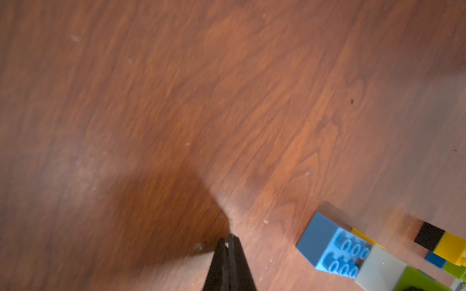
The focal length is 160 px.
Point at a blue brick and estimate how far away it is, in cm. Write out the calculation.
Location: (332, 249)
Endpoints: (320, 270), (344, 229)
Apparent span = sqrt((344 - 320)^2 + (270 - 229)^2) = 48 px
Actual span: about 3.1 cm
Depth = focal length * actual span / apparent span = 160 * 3.1 / 48 = 10.3 cm
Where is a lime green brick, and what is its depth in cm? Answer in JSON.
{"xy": [413, 278], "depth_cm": 10.4}
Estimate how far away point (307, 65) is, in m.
0.09
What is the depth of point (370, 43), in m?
0.10
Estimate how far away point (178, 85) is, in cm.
6.6
